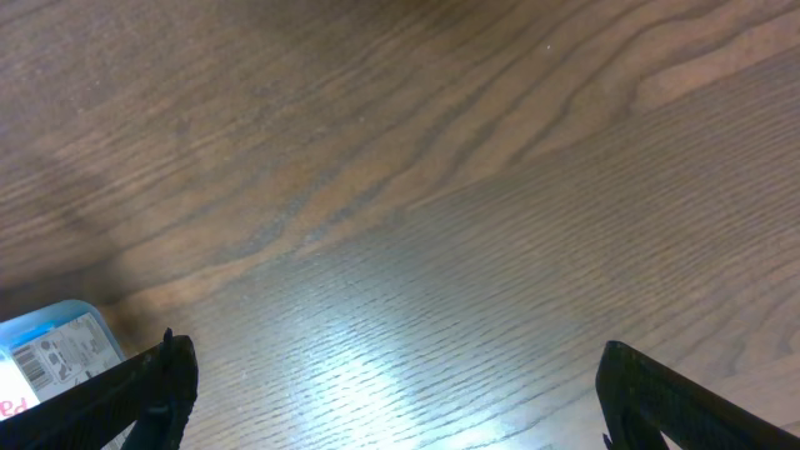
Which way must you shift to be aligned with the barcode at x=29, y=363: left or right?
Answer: Hmm, left.
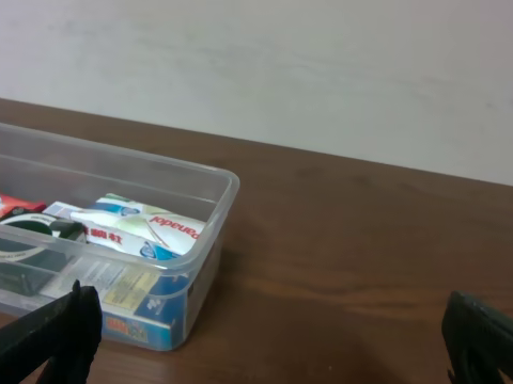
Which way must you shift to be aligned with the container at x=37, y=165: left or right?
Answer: Hmm, left.
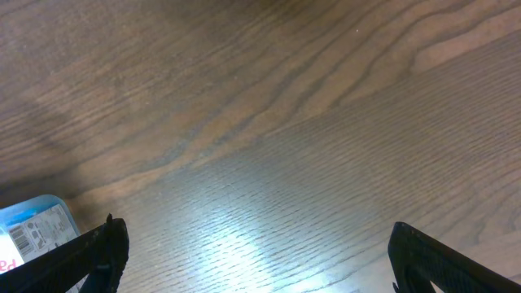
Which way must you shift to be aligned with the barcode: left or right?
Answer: Hmm, left.
